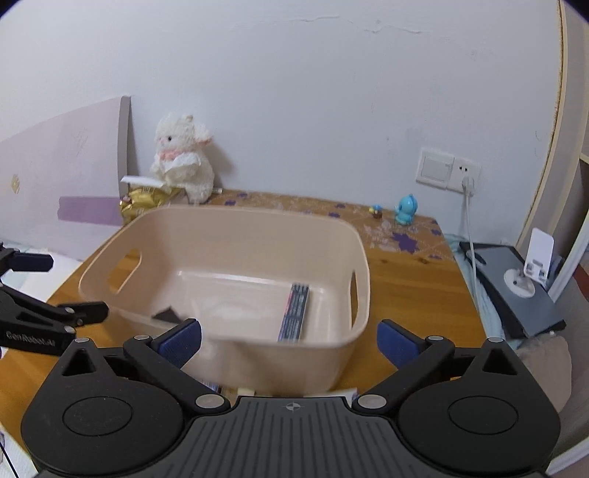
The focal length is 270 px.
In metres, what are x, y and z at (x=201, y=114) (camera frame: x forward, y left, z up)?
(0.596, 0.234, 0.359)

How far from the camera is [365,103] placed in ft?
1.740

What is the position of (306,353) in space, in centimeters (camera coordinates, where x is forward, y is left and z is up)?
(19.7, -0.9, -7.2)

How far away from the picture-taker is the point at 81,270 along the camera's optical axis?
1.344ft

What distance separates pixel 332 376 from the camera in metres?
0.238

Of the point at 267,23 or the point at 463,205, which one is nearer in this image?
the point at 267,23

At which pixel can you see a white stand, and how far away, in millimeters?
(515,283), 485 millimeters

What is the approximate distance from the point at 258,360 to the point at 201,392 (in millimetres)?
155

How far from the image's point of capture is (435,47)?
0.413 m

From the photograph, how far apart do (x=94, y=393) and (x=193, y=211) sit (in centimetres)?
33.9

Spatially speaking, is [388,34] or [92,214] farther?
[92,214]

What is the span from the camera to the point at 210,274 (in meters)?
0.412

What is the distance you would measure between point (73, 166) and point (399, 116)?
3.115 feet

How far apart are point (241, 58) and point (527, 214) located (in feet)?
2.869

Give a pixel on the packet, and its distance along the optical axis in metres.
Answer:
[296,311], 0.342 metres

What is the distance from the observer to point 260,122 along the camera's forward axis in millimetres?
594

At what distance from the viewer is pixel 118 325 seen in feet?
0.700

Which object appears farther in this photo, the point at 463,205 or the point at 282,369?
the point at 463,205

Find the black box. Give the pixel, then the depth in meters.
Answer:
[168, 314], 0.309 meters

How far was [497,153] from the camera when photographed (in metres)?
0.518
